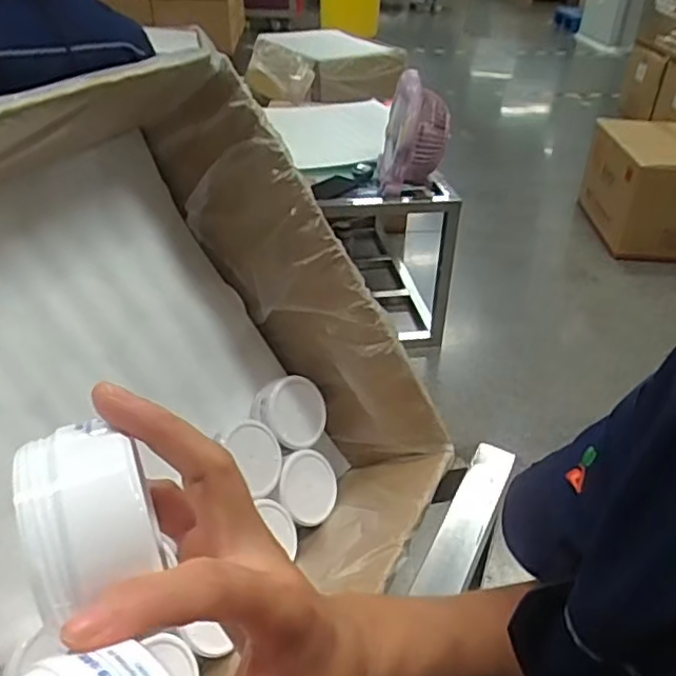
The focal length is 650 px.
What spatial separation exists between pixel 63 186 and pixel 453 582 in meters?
0.494

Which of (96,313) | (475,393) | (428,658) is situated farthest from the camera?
(475,393)

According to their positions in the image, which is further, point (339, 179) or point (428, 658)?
point (339, 179)

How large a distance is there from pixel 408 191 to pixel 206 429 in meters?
1.055

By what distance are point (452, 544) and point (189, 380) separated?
285 mm

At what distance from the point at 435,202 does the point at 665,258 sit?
1009 mm

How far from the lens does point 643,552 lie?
0.247m

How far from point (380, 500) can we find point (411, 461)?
58mm

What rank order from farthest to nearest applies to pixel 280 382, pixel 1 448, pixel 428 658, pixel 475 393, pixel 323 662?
pixel 475 393 → pixel 280 382 → pixel 1 448 → pixel 428 658 → pixel 323 662

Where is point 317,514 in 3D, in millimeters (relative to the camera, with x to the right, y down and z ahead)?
(-21, 181, 669)

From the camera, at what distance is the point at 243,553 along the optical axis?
0.235 metres

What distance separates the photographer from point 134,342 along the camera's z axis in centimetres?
60.3

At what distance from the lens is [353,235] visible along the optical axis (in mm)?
2021

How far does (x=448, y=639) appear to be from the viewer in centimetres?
31.3

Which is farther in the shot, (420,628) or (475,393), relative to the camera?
(475,393)

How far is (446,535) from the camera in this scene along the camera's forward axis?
56.3 centimetres

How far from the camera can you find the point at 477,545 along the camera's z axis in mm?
559

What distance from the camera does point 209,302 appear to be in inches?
26.86

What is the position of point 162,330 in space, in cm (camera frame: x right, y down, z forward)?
(-17.0, -0.8, 63.0)

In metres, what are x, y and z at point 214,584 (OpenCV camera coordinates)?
(-0.038, 0.076, 0.201)

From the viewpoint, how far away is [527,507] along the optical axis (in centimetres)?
35.8

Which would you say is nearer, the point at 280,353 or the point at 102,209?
the point at 102,209

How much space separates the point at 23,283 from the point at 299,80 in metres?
1.799
